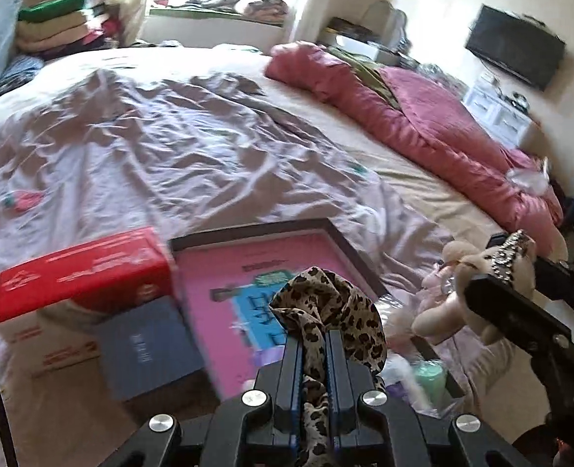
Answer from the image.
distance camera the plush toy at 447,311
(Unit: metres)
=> Approximately 0.143 metres
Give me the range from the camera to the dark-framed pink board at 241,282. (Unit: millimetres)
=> Approximately 335 millimetres
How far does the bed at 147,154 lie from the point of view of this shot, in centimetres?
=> Approximately 49.6 centimetres
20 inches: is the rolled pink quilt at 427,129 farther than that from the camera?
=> Yes
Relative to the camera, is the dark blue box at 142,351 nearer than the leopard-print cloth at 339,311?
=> No
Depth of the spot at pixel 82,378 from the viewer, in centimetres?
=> Approximately 20.7 centimetres
